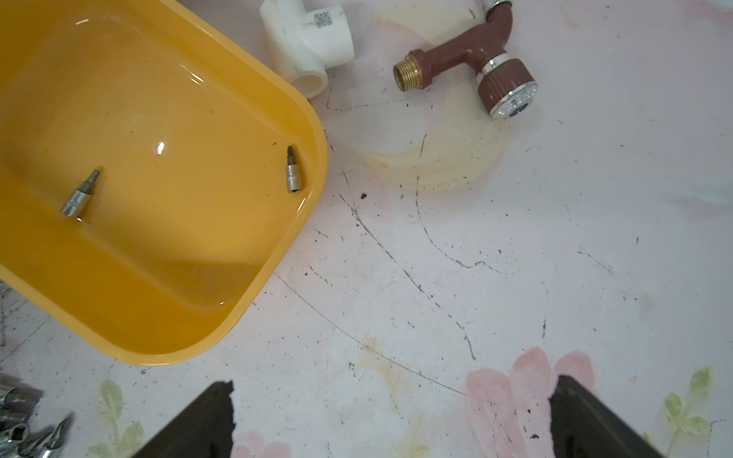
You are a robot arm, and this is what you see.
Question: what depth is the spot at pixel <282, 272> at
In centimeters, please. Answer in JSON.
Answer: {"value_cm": 25.5}

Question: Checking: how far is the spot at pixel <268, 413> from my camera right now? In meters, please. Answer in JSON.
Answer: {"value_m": 0.250}

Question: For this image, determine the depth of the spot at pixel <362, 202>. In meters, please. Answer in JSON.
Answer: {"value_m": 0.259}

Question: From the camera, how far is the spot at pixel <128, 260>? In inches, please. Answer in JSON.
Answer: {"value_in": 9.8}

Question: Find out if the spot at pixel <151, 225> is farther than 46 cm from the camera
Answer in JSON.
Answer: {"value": false}

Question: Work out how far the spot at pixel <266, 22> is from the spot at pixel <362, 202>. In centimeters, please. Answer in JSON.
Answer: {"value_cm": 13.7}

